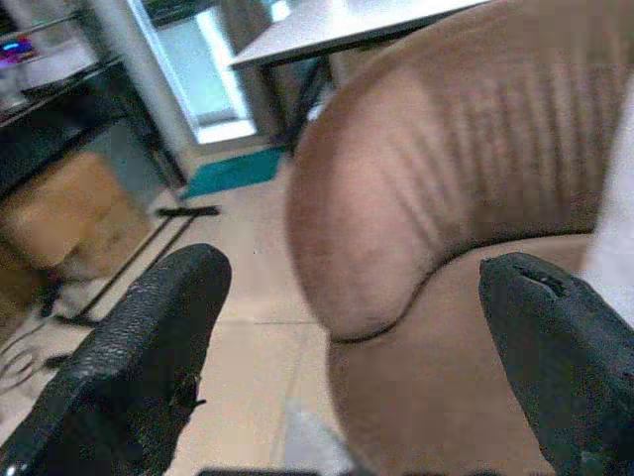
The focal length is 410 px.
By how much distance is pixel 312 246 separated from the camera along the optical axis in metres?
0.56

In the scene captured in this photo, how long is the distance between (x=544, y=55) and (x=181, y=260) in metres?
0.68

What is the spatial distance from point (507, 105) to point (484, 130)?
0.05 metres

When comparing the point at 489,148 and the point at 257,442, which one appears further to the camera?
the point at 257,442

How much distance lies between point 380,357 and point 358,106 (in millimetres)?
378

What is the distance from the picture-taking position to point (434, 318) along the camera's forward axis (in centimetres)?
61.5

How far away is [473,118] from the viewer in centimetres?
62.8

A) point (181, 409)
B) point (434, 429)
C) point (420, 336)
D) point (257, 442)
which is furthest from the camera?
point (257, 442)

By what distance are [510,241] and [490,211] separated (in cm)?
7.9

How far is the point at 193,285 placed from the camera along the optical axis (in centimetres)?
8.1

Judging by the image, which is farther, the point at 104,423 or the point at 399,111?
the point at 399,111

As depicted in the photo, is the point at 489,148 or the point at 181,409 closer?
the point at 181,409

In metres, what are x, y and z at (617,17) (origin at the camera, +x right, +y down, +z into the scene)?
(0.414, -0.310, 0.564)

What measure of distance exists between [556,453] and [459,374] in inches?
19.30

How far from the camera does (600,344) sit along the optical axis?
0.213ft

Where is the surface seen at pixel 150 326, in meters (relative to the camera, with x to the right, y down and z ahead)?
(-0.029, 0.015, 0.068)

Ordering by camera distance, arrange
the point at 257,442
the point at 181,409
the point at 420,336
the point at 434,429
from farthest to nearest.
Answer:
the point at 257,442 > the point at 420,336 > the point at 434,429 > the point at 181,409

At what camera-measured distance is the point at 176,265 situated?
86 mm

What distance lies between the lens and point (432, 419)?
49.7 centimetres

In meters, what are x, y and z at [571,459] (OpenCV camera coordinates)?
(0.044, 0.039, 0.071)

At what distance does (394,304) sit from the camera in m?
0.63

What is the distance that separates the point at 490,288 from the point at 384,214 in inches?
19.93

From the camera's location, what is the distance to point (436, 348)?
569 millimetres
